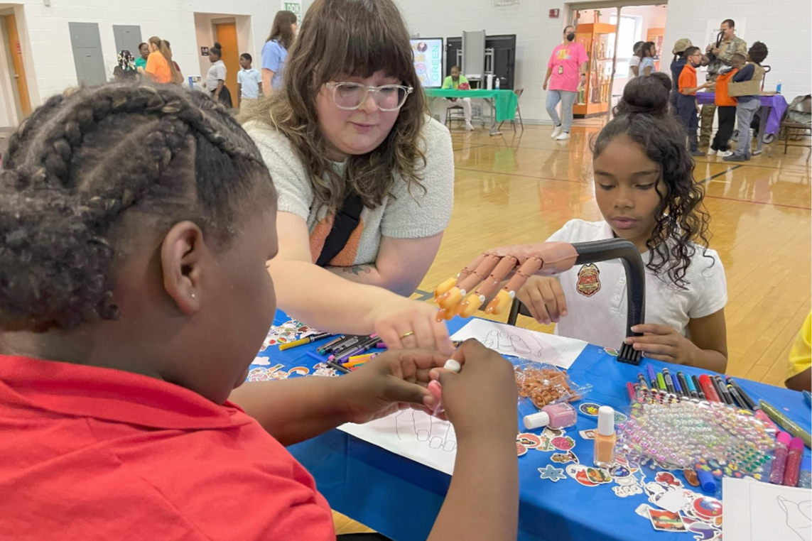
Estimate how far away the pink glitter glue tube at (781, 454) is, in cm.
86.3
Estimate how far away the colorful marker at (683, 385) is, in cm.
107.4
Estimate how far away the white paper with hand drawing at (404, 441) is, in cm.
95.4
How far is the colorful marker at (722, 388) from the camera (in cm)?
105.3
